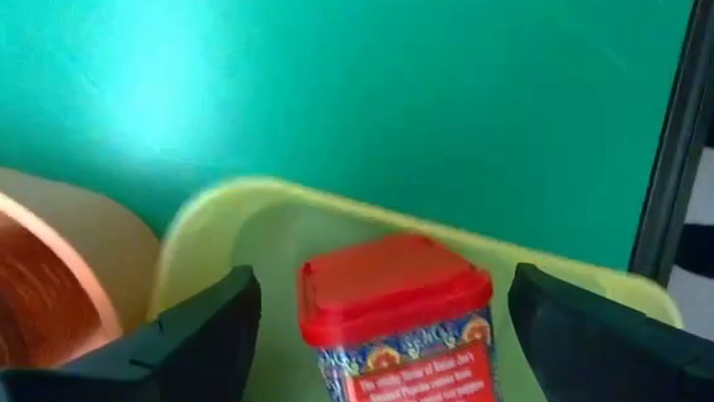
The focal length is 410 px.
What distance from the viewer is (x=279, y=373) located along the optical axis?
157 millimetres

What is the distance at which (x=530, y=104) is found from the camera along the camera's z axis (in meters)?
0.162

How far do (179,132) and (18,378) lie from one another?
0.388 feet

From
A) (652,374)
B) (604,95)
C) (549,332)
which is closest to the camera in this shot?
(652,374)

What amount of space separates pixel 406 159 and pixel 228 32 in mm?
77

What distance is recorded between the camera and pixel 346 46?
14.9cm

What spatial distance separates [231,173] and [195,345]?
0.088m

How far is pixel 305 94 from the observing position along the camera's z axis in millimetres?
148

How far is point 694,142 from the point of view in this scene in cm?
17.5

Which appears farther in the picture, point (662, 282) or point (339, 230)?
point (662, 282)

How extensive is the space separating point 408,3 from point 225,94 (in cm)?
7.4

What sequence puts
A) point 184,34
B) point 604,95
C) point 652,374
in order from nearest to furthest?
point 652,374
point 184,34
point 604,95

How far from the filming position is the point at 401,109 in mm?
154

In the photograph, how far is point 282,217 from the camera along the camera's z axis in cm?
15.2

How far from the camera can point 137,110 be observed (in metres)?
0.139

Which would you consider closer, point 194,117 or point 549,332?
point 549,332

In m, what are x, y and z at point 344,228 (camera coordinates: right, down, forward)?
(-0.005, 0.011, 0.156)

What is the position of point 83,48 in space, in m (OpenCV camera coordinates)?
(-0.091, -0.051, 0.135)

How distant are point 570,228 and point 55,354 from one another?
0.179 meters

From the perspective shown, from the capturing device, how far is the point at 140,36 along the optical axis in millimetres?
137

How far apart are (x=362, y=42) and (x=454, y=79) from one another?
1.47 inches

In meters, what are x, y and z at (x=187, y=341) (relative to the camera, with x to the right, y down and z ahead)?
(-0.028, 0.023, 0.065)
